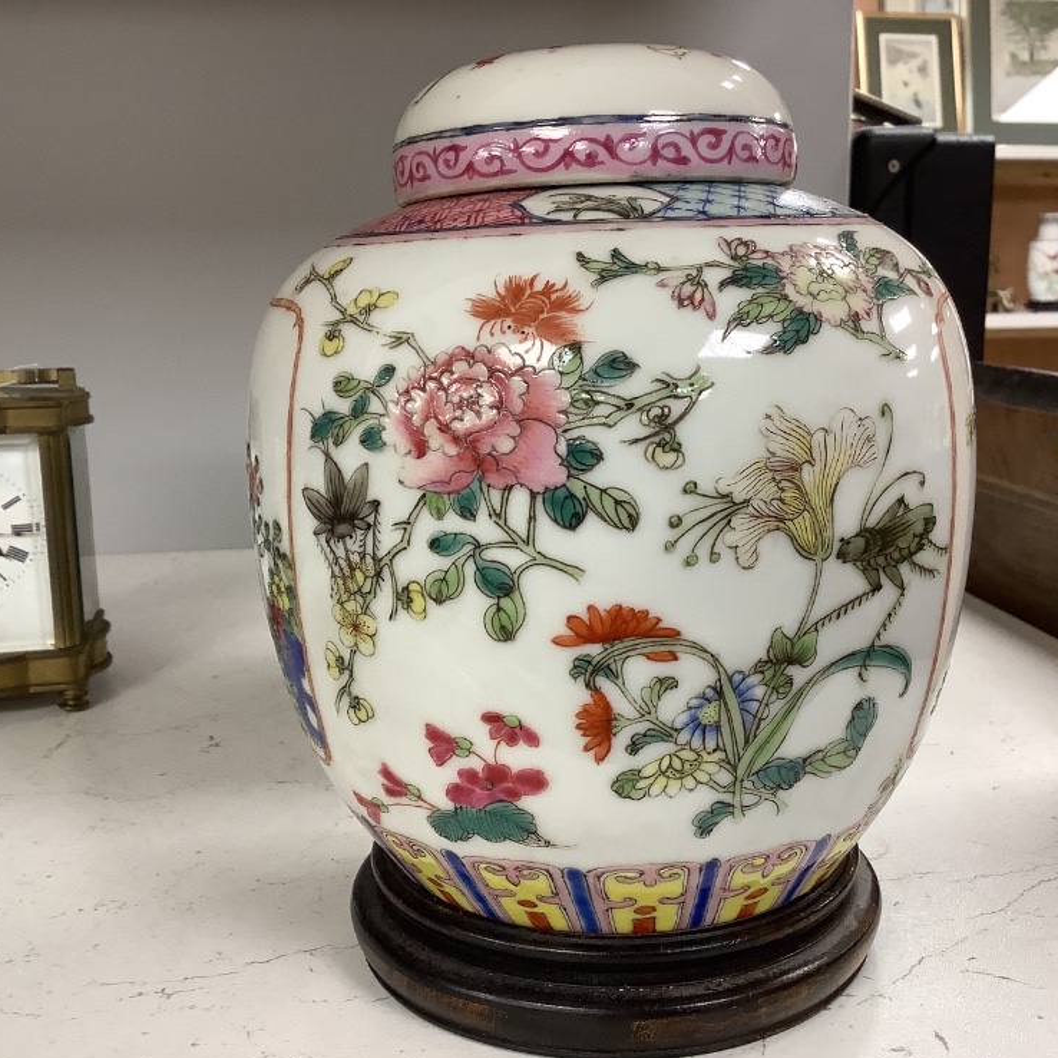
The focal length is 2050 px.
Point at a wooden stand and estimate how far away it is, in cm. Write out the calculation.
Position in the image: (615, 968)
Edge pixels: (369, 964), (858, 968)
Size in pixels = √((858 − 369)² + (968 − 964)²) = 489 px
Real size ≈ 12.7 cm
Depth = focal length × real size / size in pixels = 2050 × 12.7 / 489 = 53.2 cm
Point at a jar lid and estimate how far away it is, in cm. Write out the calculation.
Position in the image: (591, 122)
Edge pixels: (397, 131), (789, 113)
Size in pixels = √((789 − 397)² + (131 − 113)²) = 392 px
Real size ≈ 9.8 cm
Depth = focal length × real size / size in pixels = 2050 × 9.8 / 392 = 51.2 cm
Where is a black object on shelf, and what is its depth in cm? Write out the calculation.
Position in the image: (932, 205)
Edge pixels: (888, 126), (982, 356)
Size in pixels = √((982 − 888)² + (356 − 126)²) = 248 px
Real size ≈ 12.6 cm
Depth = focal length × real size / size in pixels = 2050 × 12.6 / 248 = 104.2 cm
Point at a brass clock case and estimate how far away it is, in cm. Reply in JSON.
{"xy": [63, 522], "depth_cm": 74.5}
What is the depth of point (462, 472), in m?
0.488
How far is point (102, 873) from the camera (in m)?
0.625
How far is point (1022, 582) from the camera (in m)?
0.895
